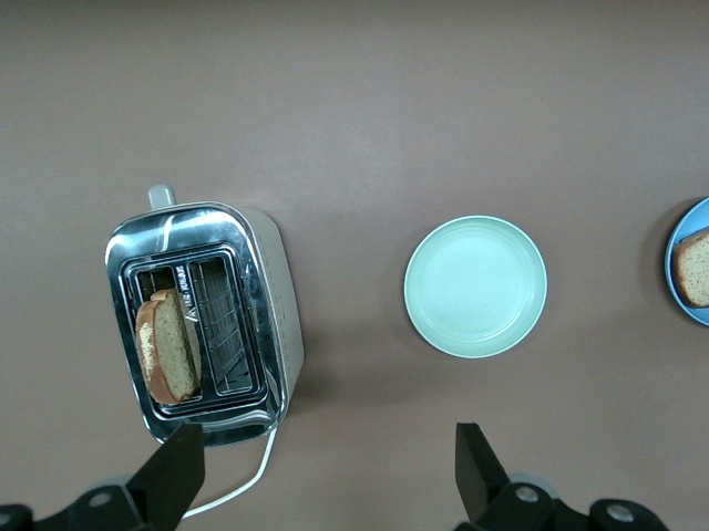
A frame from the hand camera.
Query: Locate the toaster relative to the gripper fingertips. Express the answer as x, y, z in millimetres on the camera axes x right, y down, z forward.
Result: -130, -80, 252
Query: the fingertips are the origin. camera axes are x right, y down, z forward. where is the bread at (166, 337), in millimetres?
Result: -168, 1, 235
